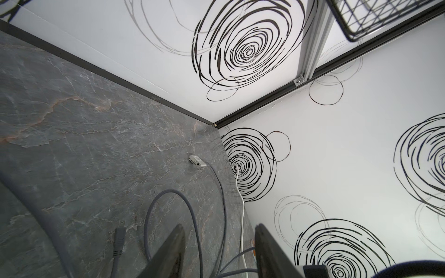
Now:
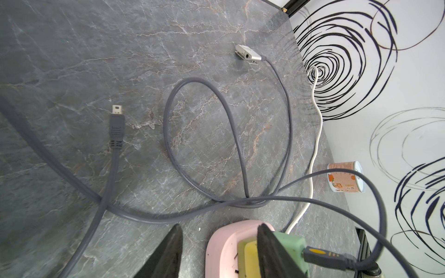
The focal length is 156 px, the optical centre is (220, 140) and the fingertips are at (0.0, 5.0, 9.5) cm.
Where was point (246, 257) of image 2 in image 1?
out of view
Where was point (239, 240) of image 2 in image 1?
out of view
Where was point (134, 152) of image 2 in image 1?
[121, 254]
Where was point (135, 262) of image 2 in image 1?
out of view
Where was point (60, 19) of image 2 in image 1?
[86, 152]
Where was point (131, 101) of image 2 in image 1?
[123, 209]
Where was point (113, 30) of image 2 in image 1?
[116, 155]
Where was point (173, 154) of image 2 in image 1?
[149, 251]
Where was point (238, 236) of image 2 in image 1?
out of view
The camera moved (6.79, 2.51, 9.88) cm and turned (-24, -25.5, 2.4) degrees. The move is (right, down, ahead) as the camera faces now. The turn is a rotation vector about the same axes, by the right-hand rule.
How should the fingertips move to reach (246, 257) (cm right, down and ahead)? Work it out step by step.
In image 1: out of view, so can't triangulate
Depth by eye ≈ 15.2 cm
Right of the camera ≈ 2.6 cm
Down from the camera ≈ 10.7 cm
From the fingertips = (right, down, depth) - fingertips = (2.6, 10.7, 15.2) - (0.0, 5.0, 9.5) = (2.6, 5.7, 5.7) cm
If I closed now, would that point be between the fingertips? no
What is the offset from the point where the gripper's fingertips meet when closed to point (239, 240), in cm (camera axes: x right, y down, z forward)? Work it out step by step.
In image 1: out of view, so can't triangulate
Depth by eye ≈ 16.9 cm
Right of the camera ≈ 2.1 cm
Down from the camera ≈ 10.1 cm
From the fingertips = (right, down, depth) - fingertips = (2.1, 10.1, 16.9) - (0.0, 5.0, 9.5) = (2.1, 5.1, 7.4) cm
If I closed now, would that point be between the fingertips? no
